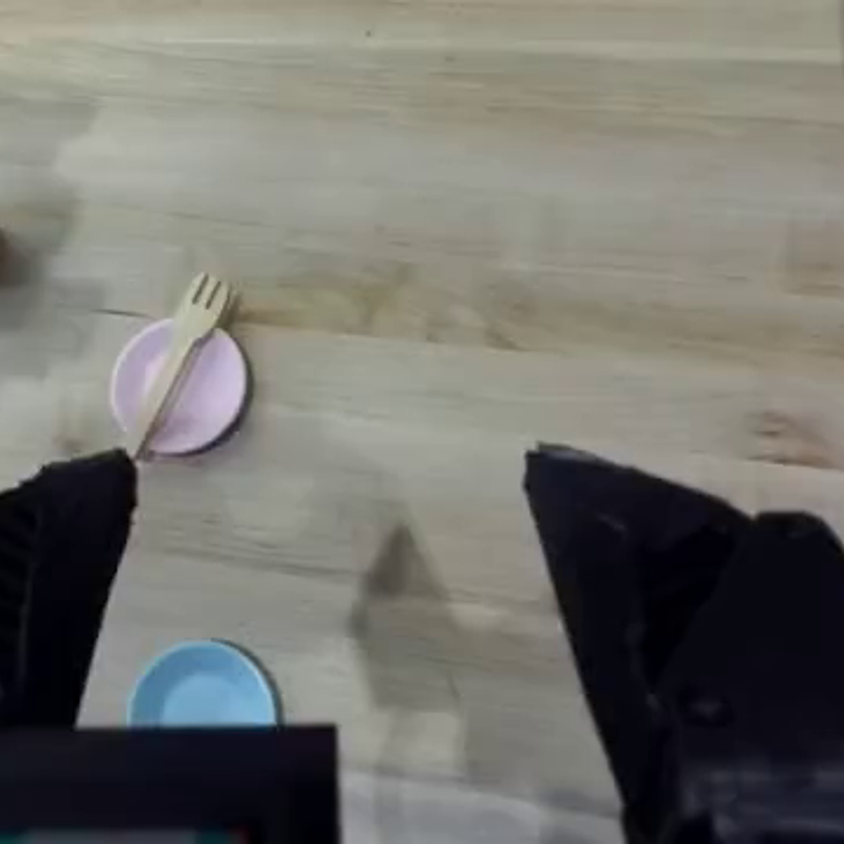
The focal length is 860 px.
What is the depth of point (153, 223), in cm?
52.2
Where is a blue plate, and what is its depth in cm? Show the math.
Location: (202, 688)
Edge pixels: (137, 683), (270, 683)
Apparent size = 270 − 137 = 133 px
Physical size ≈ 7.1 cm
Distance = focal length × physical size / apparent size = 860 × 7.1 / 133 = 45.9 cm
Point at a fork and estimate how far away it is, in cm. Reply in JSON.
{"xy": [207, 301], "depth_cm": 49.4}
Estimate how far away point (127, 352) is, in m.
0.493
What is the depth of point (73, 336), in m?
0.513
